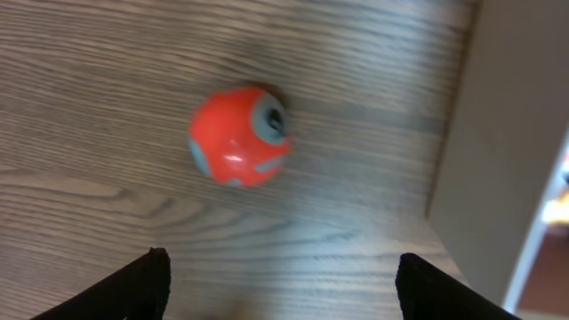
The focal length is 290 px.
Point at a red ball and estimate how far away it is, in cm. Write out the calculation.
Pixel: (240, 140)
Opposite edges: (228, 90), (250, 185)
Size in pixels = sqrt((250 - 228)^2 + (185 - 90)^2) = 98 px
Actual size: about 5.2 cm
Depth = focal length * actual size / size in pixels = 290 * 5.2 / 98 = 15.4 cm
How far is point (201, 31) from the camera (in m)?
0.185
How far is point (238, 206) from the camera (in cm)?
22.1
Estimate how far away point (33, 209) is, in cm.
24.7
